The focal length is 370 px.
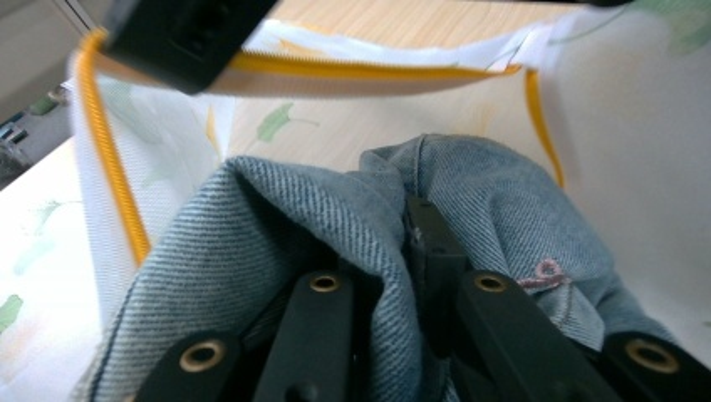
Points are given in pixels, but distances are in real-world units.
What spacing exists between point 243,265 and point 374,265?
0.089 feet

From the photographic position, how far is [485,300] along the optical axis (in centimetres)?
6.7

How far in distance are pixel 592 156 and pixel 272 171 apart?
249 mm

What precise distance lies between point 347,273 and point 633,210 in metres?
0.218

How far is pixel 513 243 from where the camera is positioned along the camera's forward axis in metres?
0.104

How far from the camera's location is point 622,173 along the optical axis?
234 millimetres

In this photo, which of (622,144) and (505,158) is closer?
(505,158)

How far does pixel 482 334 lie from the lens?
0.061 metres

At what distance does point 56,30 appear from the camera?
1246 millimetres

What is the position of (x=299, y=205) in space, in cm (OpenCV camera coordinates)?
(-1.2, 0.1, 7.5)

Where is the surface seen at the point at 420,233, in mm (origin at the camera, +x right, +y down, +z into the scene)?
(16, 8, 88)

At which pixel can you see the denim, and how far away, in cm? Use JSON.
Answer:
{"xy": [277, 226], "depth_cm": 8.1}

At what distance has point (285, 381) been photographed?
0.163 feet

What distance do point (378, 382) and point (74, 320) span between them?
27.5 centimetres

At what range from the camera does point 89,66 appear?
7.0cm

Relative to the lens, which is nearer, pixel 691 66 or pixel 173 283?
pixel 173 283

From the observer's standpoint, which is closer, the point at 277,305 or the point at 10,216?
the point at 277,305

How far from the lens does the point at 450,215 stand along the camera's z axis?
0.114m
